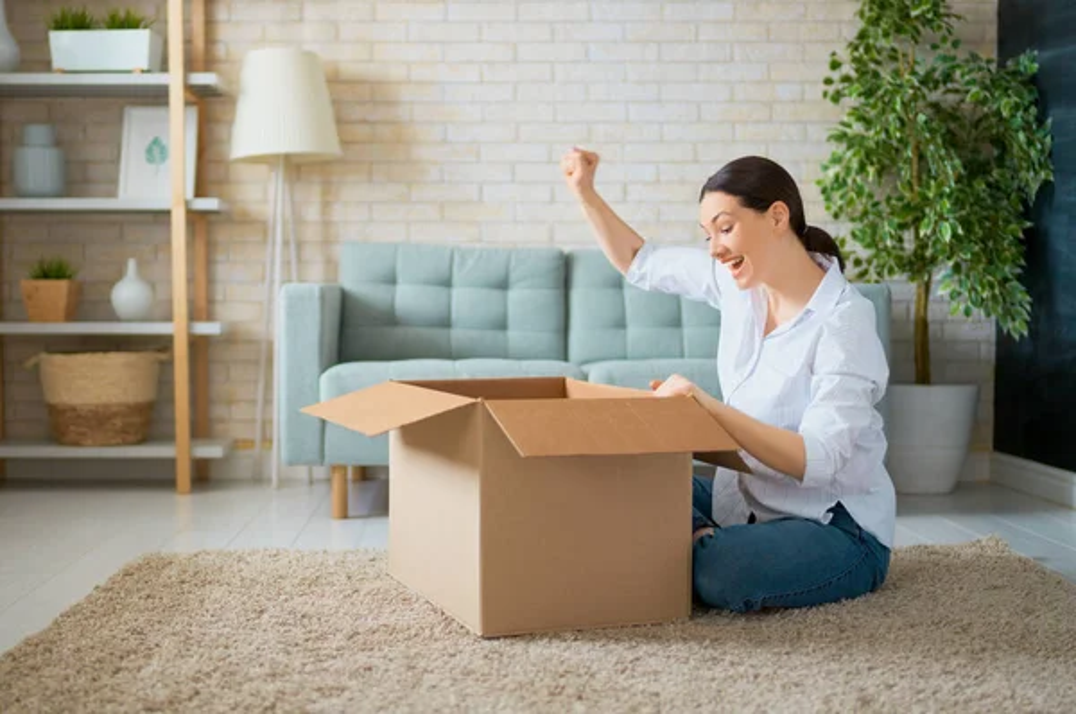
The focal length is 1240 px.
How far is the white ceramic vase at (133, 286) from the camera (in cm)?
404.3
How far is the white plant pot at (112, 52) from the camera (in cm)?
396.5
